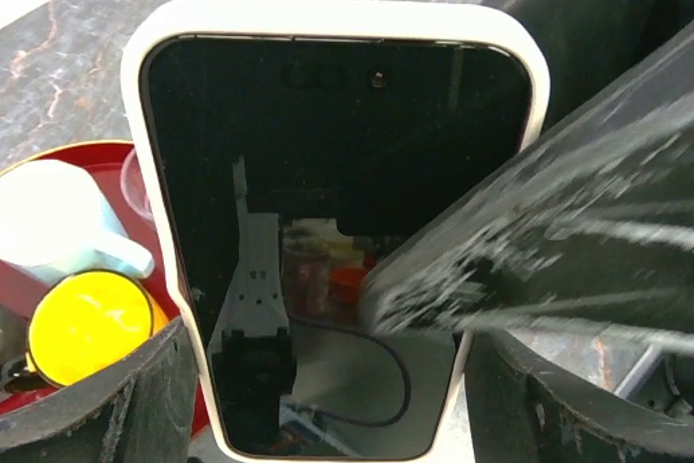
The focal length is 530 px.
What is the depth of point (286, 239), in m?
0.114
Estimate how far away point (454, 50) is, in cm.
8.8
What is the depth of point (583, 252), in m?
0.092
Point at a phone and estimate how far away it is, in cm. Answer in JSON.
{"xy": [283, 113], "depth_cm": 9.5}
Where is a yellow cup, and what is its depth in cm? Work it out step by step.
Location: (95, 316)
Opposite edges: (29, 366), (139, 284)
Apparent span = sqrt((139 - 29)**2 + (366 - 284)**2) = 137 px
Real span ~ 9.1 cm
Distance from the camera = focal length * real span / apparent span = 530 * 9.1 / 137 = 35.2 cm
